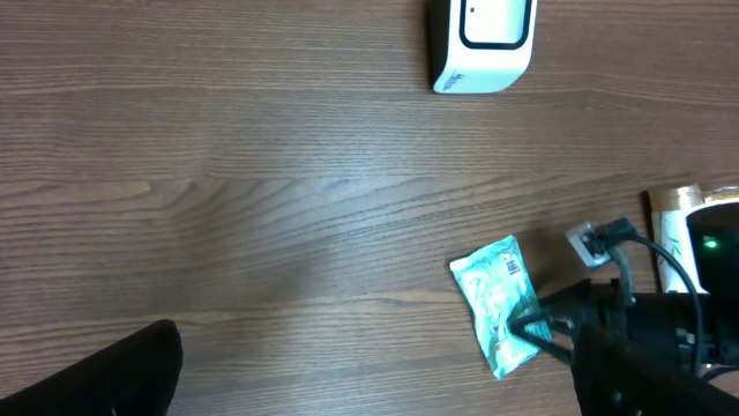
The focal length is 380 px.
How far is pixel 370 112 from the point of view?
395mm

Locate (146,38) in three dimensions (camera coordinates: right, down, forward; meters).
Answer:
(-0.214, -0.162, 0.352)

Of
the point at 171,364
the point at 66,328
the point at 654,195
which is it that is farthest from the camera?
the point at 654,195

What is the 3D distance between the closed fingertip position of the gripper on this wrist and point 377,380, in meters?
0.324

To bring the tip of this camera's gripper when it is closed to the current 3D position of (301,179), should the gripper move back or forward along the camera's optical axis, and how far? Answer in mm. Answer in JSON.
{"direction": "forward", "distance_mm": 282}

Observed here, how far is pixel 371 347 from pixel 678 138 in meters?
0.471

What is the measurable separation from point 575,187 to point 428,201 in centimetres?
18.7

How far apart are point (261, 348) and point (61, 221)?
21.3cm

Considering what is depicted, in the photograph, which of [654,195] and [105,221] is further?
[654,195]

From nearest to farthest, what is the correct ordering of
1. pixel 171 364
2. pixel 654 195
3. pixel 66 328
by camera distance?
pixel 171 364 < pixel 66 328 < pixel 654 195

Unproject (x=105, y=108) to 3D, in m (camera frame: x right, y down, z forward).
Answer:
(-0.246, -0.093, 0.342)

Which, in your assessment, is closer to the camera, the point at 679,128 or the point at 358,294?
the point at 358,294

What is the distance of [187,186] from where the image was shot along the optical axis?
13.96 inches

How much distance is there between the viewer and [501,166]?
1.394 feet

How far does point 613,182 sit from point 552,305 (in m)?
0.198

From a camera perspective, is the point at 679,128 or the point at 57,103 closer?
the point at 57,103

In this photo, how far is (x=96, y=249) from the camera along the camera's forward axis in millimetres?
336

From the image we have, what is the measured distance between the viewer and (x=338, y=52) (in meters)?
0.390

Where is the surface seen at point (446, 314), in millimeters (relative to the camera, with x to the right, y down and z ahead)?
(80, 114, 404)

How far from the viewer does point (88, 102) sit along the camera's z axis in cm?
33.9

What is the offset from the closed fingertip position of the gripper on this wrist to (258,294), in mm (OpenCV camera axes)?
(-110, 49, 269)

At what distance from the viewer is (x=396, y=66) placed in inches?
15.87

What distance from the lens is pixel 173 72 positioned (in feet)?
1.167

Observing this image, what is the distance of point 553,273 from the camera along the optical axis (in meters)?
0.434

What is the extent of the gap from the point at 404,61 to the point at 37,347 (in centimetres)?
43.8

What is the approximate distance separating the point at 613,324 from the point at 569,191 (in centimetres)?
18.4

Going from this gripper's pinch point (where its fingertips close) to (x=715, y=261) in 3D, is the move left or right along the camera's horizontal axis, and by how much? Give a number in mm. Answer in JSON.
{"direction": "right", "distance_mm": 258}
